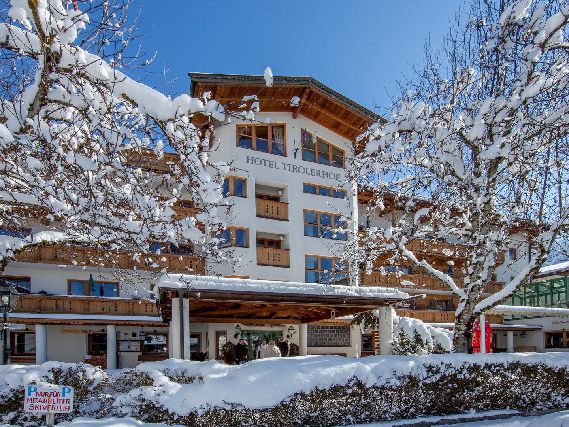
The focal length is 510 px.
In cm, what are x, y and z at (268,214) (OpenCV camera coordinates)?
(-79, 7, 2558)

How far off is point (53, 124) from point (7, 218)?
5.47 ft

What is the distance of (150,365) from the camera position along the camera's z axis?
9293mm

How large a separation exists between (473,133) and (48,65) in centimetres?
685

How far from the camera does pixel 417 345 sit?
15456mm

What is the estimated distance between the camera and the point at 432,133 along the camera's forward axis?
1089 cm

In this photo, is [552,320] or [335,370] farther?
[552,320]

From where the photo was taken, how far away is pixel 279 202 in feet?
85.9

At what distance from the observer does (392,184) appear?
13.7 m

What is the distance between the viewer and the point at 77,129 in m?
7.99

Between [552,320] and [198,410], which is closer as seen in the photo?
[198,410]

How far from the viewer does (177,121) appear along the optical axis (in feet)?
19.0

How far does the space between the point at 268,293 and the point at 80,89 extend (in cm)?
926

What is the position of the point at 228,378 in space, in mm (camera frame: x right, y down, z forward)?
(-989, 2900, 8923)

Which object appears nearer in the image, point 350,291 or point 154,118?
point 154,118

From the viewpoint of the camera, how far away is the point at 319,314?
2064cm

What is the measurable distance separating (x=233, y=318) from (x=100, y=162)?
50.6 feet

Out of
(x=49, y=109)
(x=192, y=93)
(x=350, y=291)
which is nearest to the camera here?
(x=49, y=109)

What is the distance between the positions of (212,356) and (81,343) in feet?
19.7

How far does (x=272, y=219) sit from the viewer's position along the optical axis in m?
25.6

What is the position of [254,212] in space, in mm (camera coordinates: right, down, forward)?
(-1463, -49, 24924)

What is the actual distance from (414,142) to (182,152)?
7.12m

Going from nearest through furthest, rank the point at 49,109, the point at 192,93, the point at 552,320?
the point at 49,109
the point at 192,93
the point at 552,320
